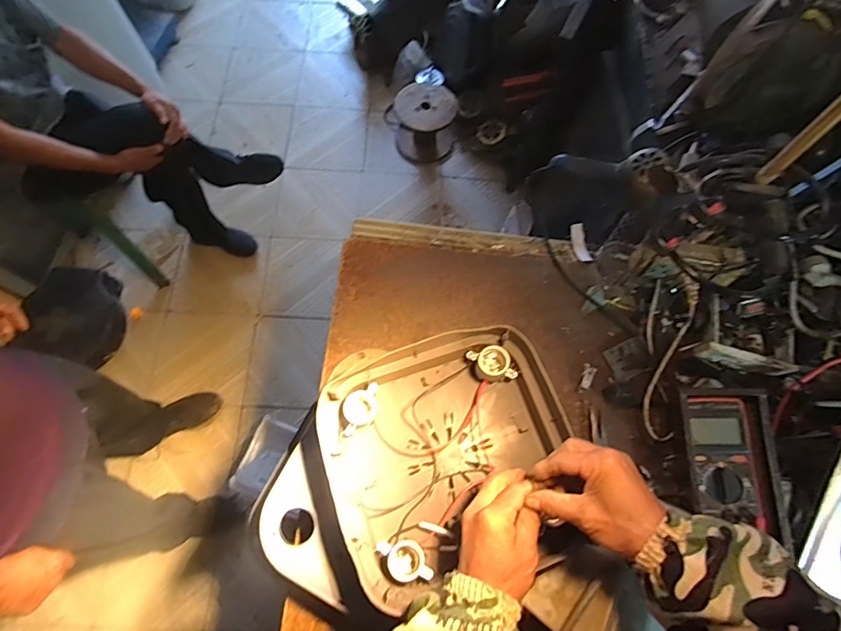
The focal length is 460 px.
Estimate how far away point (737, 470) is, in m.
0.58
